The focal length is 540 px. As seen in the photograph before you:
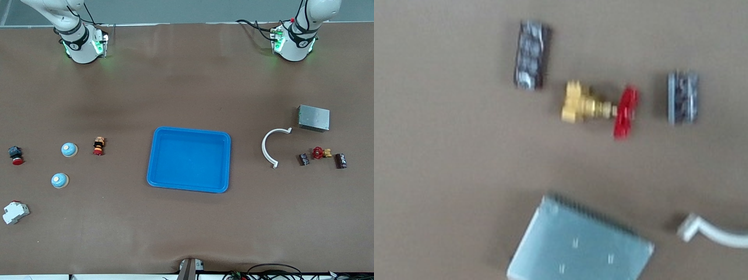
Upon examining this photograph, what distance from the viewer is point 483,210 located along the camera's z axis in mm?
595

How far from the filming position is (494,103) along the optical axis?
1.868 ft

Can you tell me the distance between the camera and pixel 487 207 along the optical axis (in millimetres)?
593

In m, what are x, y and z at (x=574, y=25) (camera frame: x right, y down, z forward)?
(0.012, -0.111, 0.555)

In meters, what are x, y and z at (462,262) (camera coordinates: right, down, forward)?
(-0.113, 0.141, 0.607)

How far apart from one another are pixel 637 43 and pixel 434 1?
20.3cm

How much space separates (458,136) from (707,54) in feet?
0.876

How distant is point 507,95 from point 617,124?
0.394 feet

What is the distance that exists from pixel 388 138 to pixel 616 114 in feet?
0.790

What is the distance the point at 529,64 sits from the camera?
0.536 meters

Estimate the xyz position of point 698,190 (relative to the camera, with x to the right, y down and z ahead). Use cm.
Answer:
(15.0, 5.6, 59.4)

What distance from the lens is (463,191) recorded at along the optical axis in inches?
23.21

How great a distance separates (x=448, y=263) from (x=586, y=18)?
30.7 cm

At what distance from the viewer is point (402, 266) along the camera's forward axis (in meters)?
0.607

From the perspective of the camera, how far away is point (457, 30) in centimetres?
55.3

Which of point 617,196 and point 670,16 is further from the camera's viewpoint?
point 617,196

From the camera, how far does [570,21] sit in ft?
1.817

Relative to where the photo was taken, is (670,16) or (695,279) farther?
(695,279)

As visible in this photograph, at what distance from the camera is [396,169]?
58.3 centimetres

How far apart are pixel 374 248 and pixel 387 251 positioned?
0.048 feet
